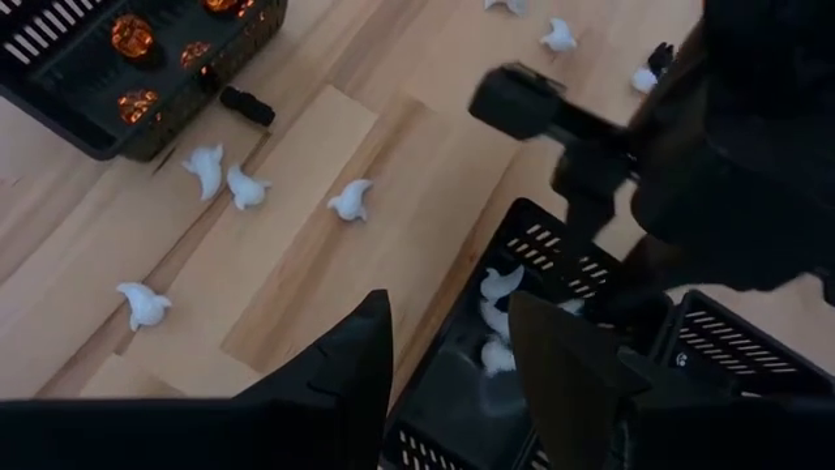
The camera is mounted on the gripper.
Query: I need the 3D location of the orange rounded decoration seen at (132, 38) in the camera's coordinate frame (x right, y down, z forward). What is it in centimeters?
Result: (-17.3, -12.0, 25.1)
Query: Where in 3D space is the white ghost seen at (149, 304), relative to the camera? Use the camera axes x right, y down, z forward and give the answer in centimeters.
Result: (-14.9, 3.6, 23.0)
